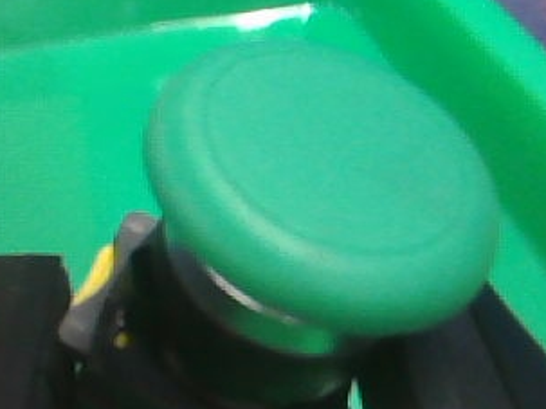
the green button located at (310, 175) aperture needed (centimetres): 4
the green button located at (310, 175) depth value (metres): 0.09
